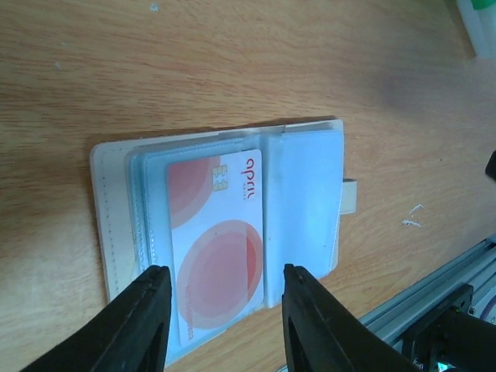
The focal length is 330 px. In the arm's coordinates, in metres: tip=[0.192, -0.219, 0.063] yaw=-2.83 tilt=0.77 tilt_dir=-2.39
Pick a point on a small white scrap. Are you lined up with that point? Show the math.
Small white scrap: pixel (407, 222)
Spot straight below the gripper: (148, 237)
Gap right in the picture ≈ 0.265 m
Gap up in the picture ≈ -0.049 m, ignoring height (the point only appears above the landing spot because of the viewpoint)
Picture right, in the arm's axes = (cos(yaw), sin(yaw)) = (cos(-2.83), sin(-2.83)) = (-0.952, -0.307)
Picture up, in the arm's axes = (-sin(yaw), cos(yaw)) = (0.307, -0.952)
Move = gap right × picture right + gap up × picture up = 0.265 × (-0.952, -0.307) + (-0.049) × (0.307, -0.952) = (-0.267, -0.035) m
New position = tip + move = (0.192, -0.219) + (-0.267, -0.035) = (-0.075, -0.254) m
Distance to move = √((-0.267)² + (-0.035)²) = 0.269 m
Lined up (within 0.02 m)? 0.269 ≥ 0.02, so no
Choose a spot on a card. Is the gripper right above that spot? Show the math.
Card: pixel (215, 191)
Spot straight below the gripper: (148, 237)
Gap right in the picture ≈ 0.032 m
Gap up in the picture ≈ 0.015 m
Picture right, in the arm's axes = (cos(yaw), sin(yaw)) = (cos(-2.83), sin(-2.83)) = (-0.952, -0.307)
Picture up, in the arm's axes = (-sin(yaw), cos(yaw)) = (0.307, -0.952)
Move = gap right × picture right + gap up × picture up = 0.032 × (-0.952, -0.307) + 0.015 × (0.307, -0.952) = (-0.026, -0.024) m
New position = tip + move = (0.192, -0.219) + (-0.026, -0.024) = (0.166, -0.243) m
Distance to move = √((-0.026)² + (-0.024)²) = 0.035 m
Lined up (within 0.02 m)? 0.035 ≥ 0.02, so no
